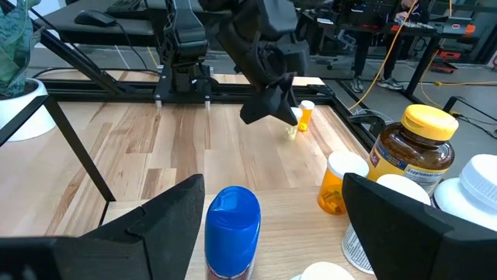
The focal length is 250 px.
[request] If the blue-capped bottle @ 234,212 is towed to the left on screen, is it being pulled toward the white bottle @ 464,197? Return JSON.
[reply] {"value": "no"}
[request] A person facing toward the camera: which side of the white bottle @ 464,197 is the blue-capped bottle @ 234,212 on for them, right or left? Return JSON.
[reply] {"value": "right"}
